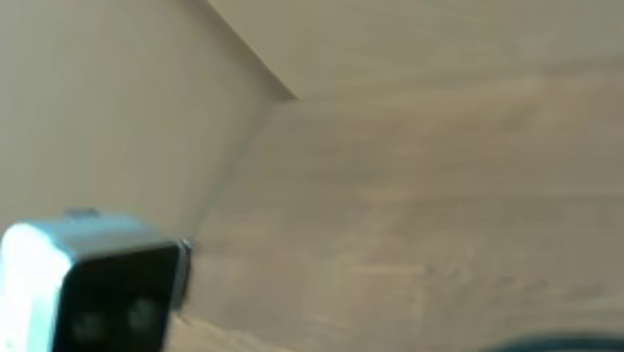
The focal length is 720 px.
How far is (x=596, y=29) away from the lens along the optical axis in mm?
699

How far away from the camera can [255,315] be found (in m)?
0.841

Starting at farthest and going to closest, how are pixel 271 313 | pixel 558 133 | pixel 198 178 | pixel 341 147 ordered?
pixel 198 178 > pixel 341 147 > pixel 271 313 > pixel 558 133

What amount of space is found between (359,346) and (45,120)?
53.4cm

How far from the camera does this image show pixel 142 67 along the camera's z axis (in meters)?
1.048

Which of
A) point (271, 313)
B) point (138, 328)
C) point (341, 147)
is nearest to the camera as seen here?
point (138, 328)

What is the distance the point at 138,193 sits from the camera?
1.038 meters

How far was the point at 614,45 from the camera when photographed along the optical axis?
27.64 inches

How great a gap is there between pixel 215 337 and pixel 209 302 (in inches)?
2.75

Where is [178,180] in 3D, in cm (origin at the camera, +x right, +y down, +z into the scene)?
(-19.8, 0.9, 107.6)

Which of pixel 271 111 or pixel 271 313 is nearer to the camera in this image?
pixel 271 313

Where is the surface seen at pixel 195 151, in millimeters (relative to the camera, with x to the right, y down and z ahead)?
(-174, -34, 1096)

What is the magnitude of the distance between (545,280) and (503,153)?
175 millimetres

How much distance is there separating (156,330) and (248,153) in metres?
0.920

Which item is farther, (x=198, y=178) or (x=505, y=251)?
(x=198, y=178)

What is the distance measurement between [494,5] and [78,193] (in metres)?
0.592

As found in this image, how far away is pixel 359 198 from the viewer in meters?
0.852

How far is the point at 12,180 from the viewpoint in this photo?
0.935 meters

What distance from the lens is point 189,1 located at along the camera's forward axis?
42.90 inches

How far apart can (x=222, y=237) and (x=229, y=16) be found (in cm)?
30.9

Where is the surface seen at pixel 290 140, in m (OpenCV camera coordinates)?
(-0.030, -0.049, 1.059)

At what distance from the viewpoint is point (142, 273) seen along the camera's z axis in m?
0.191

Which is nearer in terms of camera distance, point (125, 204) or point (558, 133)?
point (558, 133)
